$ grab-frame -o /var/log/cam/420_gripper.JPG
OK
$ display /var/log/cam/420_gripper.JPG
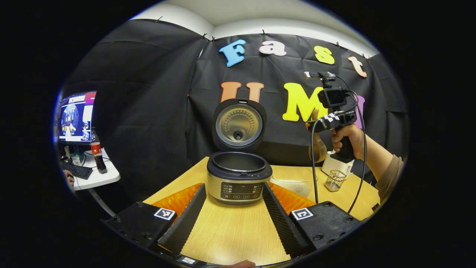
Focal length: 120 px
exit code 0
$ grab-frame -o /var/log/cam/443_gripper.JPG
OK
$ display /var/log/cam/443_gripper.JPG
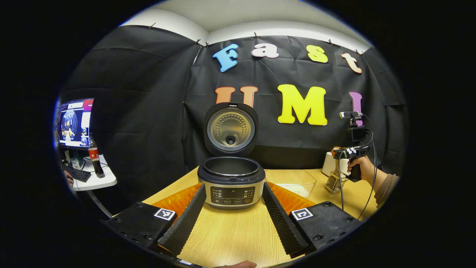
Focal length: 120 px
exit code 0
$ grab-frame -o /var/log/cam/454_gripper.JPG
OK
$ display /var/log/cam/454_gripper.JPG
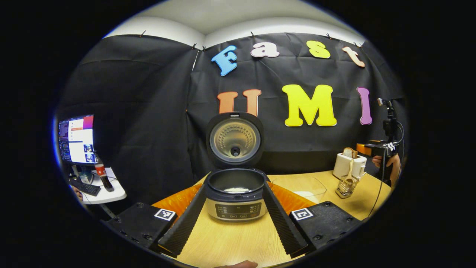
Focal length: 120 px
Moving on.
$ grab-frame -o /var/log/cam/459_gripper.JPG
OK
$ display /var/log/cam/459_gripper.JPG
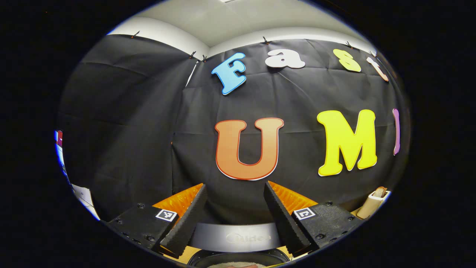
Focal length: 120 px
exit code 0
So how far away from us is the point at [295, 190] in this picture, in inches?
14.0 inches.
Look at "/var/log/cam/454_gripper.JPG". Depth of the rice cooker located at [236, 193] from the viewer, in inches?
10.3 inches.
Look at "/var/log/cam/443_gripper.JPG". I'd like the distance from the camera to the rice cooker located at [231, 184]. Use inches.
10.6 inches.
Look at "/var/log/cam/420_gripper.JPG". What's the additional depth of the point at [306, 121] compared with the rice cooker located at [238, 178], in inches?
14.7 inches.
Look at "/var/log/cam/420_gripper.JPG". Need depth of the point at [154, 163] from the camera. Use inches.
26.7 inches.
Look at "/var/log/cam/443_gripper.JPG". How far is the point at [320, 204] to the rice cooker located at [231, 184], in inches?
9.2 inches.
